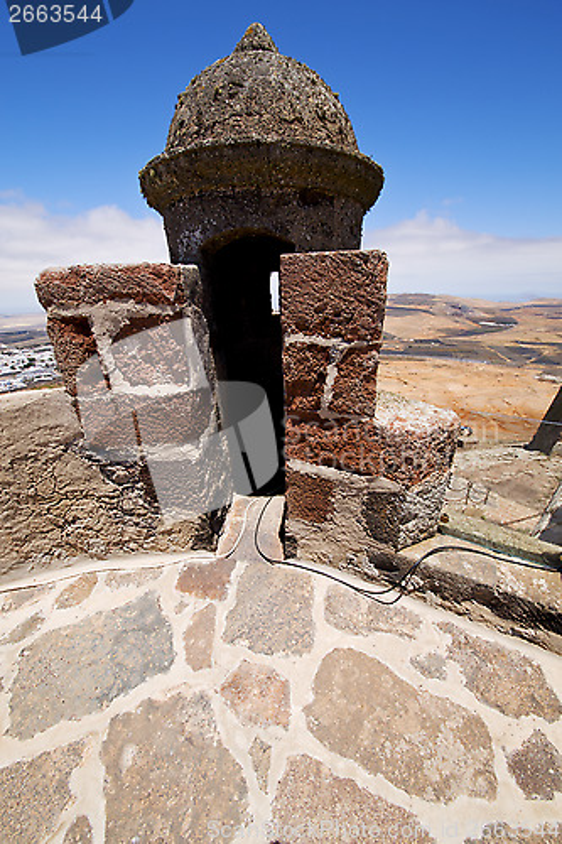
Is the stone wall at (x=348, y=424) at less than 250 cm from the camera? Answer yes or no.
Yes
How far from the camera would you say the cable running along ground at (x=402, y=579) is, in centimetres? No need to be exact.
That's 190 cm.
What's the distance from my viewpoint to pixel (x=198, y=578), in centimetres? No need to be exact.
It's roughly 203 cm from the lens.
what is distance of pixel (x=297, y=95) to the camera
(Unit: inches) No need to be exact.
Roughly 87 in.
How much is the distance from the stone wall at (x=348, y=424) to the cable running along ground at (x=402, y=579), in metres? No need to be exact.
~0.73 m
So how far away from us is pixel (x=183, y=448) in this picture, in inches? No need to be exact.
Around 79 in.
